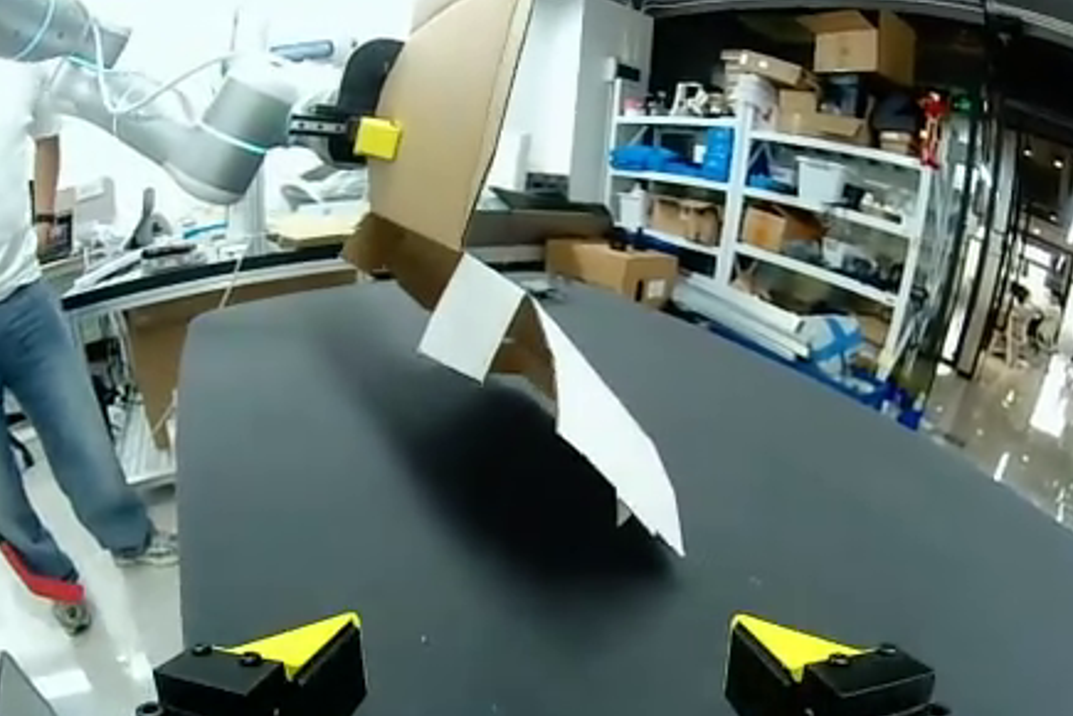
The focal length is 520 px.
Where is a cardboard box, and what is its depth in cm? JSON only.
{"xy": [635, 275], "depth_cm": 217.4}
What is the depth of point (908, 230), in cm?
191.4
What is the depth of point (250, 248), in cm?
128.7
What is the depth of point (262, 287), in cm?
135.0
